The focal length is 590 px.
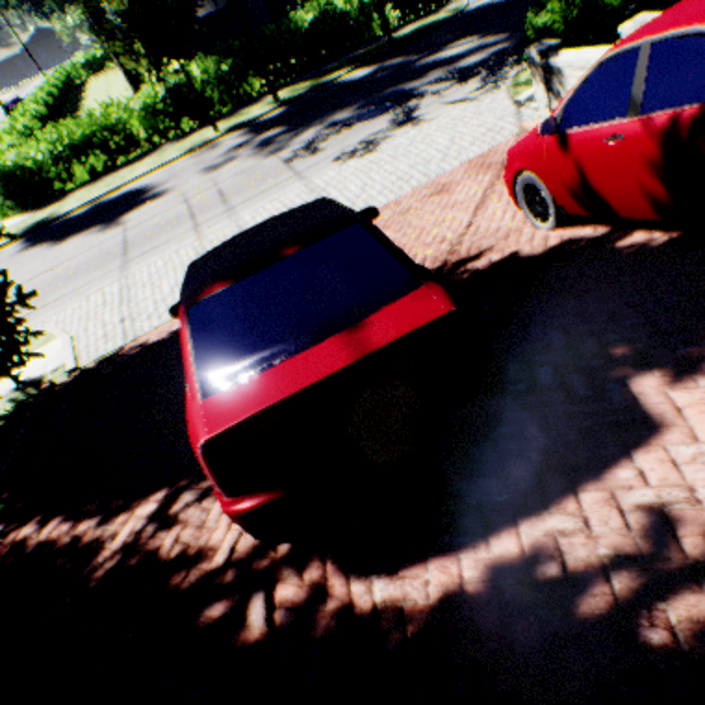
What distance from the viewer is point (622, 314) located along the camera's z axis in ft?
14.4

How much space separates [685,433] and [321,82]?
72.1 feet

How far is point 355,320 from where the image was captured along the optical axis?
139 inches

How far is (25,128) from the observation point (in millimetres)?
33317

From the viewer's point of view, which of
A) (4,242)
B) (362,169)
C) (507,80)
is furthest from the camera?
(4,242)

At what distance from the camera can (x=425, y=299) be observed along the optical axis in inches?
136

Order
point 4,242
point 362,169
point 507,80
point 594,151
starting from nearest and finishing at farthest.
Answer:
point 594,151, point 362,169, point 507,80, point 4,242

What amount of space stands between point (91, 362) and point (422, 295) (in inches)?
362

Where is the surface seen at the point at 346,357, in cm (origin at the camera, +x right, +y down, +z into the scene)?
(-2, 4, 323)

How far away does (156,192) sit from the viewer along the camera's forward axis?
771 inches

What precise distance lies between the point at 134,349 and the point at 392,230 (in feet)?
15.7

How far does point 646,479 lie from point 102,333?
11027mm

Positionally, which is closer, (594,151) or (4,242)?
(594,151)

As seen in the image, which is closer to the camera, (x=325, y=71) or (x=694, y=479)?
(x=694, y=479)

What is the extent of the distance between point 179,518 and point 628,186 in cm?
473

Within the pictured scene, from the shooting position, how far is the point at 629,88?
4816 millimetres

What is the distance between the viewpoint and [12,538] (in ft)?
20.5

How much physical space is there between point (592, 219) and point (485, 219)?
206 centimetres

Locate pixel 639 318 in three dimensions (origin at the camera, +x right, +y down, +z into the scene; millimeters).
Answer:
(2147, -257, 4266)

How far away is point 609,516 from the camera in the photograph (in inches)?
115

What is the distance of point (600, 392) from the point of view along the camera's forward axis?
378 cm

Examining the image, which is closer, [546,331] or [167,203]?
[546,331]

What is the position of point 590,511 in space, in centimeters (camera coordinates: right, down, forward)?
(130, 86, 300)
